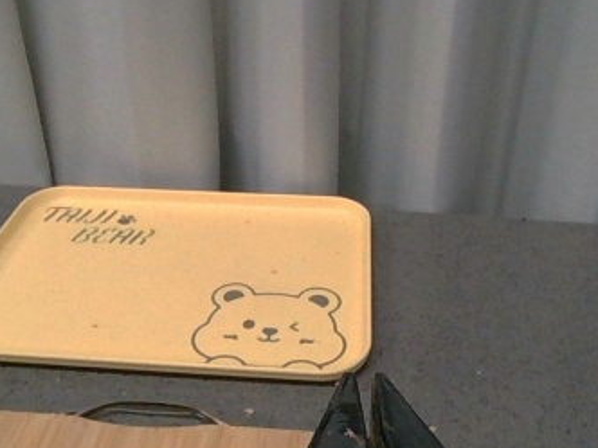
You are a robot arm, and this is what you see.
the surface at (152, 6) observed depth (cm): 56.6
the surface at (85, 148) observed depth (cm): 66.1
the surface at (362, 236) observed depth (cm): 60.5
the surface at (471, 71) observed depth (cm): 60.3
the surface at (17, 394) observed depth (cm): 45.5
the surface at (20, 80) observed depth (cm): 62.5
